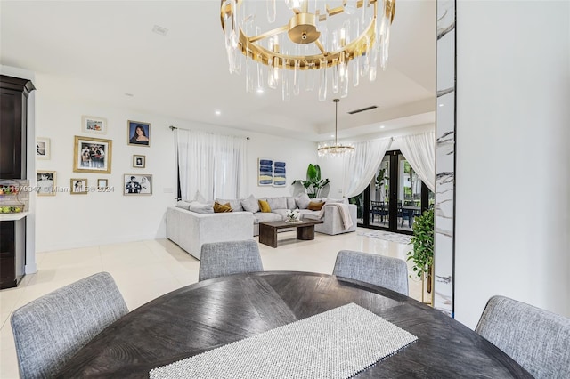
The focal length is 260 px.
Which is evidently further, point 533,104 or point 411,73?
point 411,73

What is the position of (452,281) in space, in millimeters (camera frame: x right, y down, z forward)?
(1219, 669, 1916)

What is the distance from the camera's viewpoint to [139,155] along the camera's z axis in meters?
5.45

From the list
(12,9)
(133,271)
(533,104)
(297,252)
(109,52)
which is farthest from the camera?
(297,252)

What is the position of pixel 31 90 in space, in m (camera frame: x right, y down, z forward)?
(-3.31, -1.30, 3.45)

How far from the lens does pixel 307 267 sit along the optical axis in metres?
3.85

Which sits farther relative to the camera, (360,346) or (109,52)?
(109,52)

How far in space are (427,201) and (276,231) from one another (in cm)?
382

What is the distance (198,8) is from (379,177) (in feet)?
20.1

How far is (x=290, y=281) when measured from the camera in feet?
4.53

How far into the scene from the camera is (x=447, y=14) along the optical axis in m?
1.93

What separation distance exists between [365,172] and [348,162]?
637 millimetres

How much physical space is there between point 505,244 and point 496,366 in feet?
4.18

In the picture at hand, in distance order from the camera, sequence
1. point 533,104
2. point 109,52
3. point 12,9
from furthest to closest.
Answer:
point 109,52 → point 12,9 → point 533,104

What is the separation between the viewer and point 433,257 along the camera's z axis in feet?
6.91

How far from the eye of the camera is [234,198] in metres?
6.66

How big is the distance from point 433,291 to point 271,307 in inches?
61.4

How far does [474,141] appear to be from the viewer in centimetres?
182

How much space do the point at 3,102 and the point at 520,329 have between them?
4950mm

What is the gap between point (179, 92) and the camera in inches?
168

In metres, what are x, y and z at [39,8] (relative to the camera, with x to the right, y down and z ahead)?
(-2.11, -1.56, 2.27)

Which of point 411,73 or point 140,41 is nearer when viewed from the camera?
point 140,41

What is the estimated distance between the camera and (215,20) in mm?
2438
